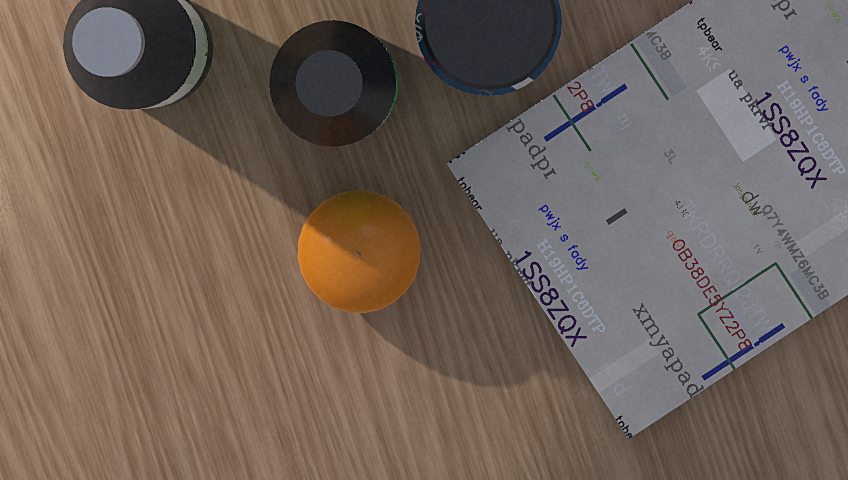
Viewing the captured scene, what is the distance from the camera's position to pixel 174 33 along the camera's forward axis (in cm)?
141.8

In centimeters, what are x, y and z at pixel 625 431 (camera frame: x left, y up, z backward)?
(-10.2, -9.7, -157.3)

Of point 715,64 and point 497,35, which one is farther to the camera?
point 715,64

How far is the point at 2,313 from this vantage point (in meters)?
1.581

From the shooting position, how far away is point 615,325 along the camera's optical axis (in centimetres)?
157.0

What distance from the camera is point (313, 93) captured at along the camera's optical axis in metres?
1.398

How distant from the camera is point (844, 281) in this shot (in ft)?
5.147

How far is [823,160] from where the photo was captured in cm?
156.6

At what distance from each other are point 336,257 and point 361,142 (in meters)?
0.079

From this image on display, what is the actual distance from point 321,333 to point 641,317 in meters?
0.163

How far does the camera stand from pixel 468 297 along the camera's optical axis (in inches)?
62.19

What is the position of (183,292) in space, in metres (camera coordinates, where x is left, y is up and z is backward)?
(0.123, -0.027, -1.580)

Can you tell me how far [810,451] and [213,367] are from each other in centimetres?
30.8

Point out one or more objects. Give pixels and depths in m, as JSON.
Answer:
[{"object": "bottle", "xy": [137, 51], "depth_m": 1.343}]

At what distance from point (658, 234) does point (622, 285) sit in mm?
32

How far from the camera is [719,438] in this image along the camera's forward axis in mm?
1583

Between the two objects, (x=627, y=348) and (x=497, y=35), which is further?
(x=627, y=348)

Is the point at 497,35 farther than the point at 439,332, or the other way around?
the point at 439,332
